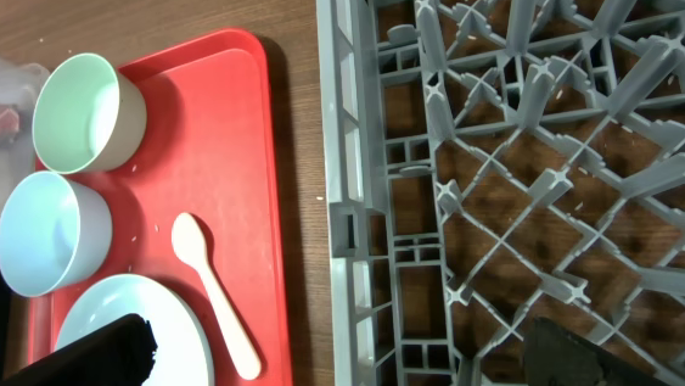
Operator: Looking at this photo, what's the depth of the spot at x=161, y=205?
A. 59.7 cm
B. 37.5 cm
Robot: B
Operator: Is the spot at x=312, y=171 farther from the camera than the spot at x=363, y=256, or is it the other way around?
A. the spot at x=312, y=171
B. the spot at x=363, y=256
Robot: A
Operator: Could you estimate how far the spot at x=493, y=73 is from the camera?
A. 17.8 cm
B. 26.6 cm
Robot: B
